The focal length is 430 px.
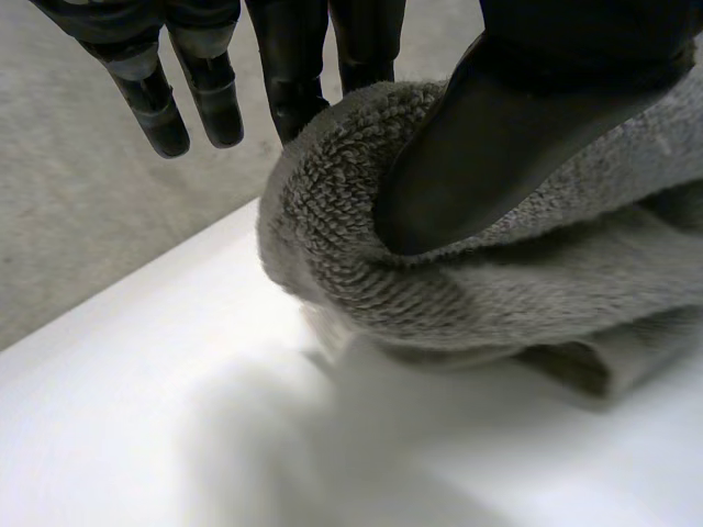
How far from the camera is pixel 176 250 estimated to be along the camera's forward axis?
2.197ft

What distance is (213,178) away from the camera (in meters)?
0.728

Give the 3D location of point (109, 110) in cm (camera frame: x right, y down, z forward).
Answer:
(-35.3, -22.8, 61.9)

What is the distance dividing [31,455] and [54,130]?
0.445 m

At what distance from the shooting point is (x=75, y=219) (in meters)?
0.611

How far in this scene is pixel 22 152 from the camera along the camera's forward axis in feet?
1.854

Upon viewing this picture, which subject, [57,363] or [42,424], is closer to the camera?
[42,424]

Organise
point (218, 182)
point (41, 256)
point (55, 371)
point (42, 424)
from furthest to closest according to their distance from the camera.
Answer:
1. point (218, 182)
2. point (41, 256)
3. point (55, 371)
4. point (42, 424)

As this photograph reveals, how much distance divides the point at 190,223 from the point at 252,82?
267 mm

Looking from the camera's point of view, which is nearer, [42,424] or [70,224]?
[42,424]

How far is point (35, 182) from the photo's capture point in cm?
57.8

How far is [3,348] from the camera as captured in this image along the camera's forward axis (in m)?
0.579

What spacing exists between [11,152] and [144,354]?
0.371 metres

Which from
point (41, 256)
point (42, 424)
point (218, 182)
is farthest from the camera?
point (218, 182)

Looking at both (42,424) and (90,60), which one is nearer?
(42,424)

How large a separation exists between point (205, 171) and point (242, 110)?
12.7 centimetres

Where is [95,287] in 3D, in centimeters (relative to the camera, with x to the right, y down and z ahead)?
(-38.4, 3.0, 63.8)

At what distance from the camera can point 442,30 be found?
1.012 meters

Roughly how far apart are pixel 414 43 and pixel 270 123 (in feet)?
1.391

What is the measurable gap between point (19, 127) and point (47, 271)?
0.635 ft

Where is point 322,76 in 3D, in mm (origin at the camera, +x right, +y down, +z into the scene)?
(-59, -372, 836)

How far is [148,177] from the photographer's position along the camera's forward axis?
0.665m

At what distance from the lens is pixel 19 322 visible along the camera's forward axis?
58.7 centimetres
